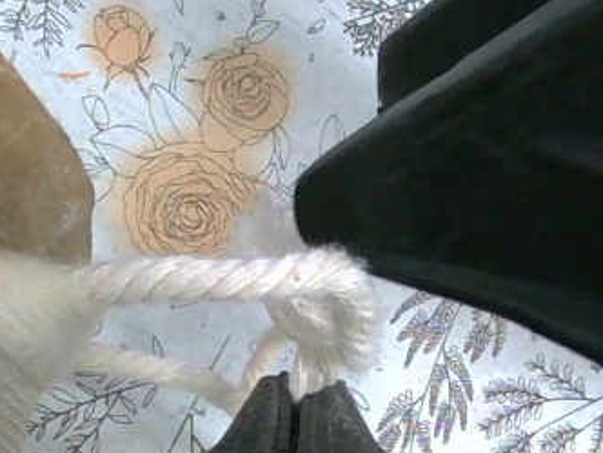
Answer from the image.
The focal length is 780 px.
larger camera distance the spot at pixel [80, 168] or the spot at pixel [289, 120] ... The spot at pixel [289, 120]
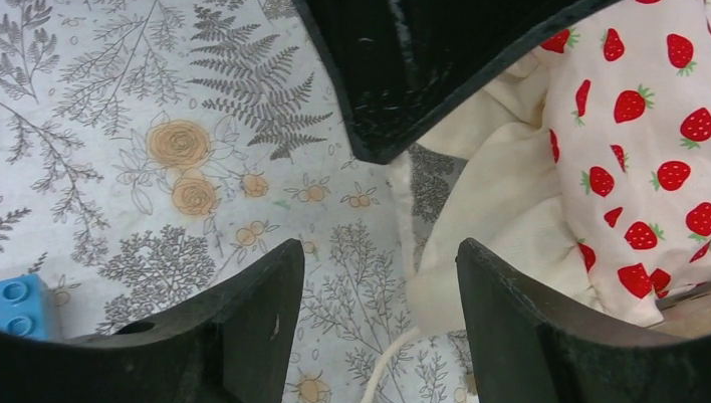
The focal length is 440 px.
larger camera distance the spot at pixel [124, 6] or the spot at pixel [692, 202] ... The spot at pixel [124, 6]
